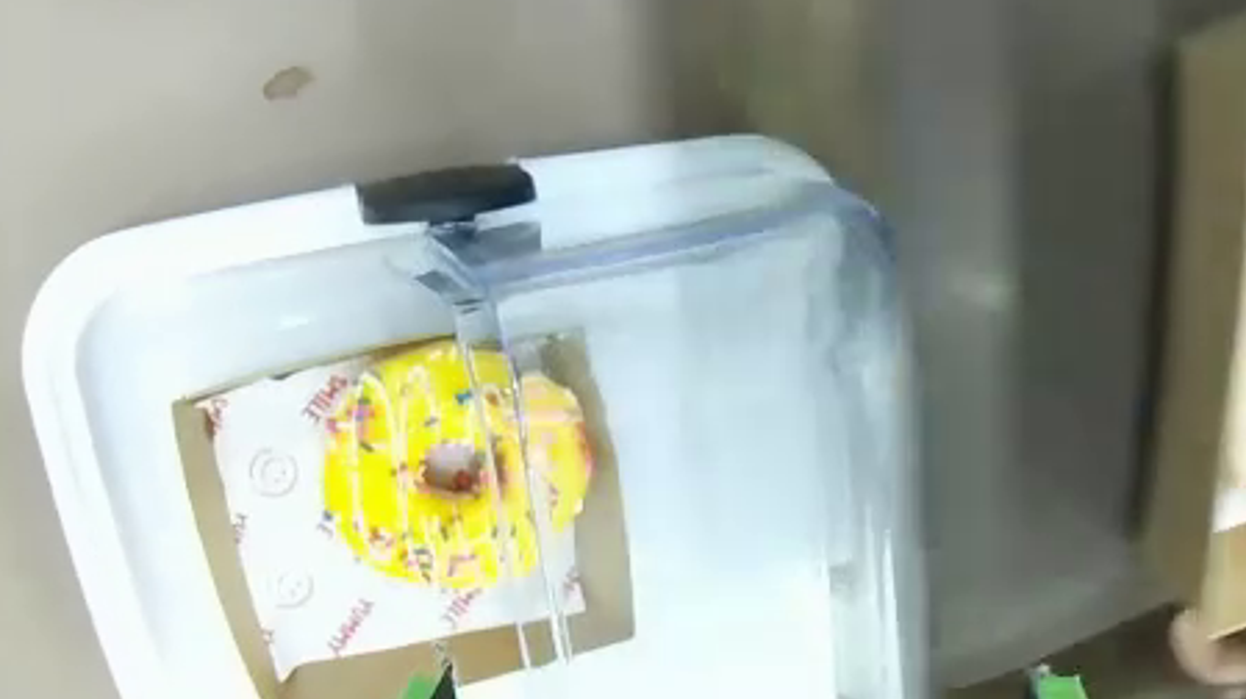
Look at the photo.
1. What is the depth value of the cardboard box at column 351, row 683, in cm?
35.4 centimeters
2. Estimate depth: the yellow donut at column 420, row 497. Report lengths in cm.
33.5 centimeters
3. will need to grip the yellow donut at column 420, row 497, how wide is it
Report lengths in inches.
3.6 inches
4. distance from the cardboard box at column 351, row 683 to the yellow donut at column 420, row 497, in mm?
84 millimeters
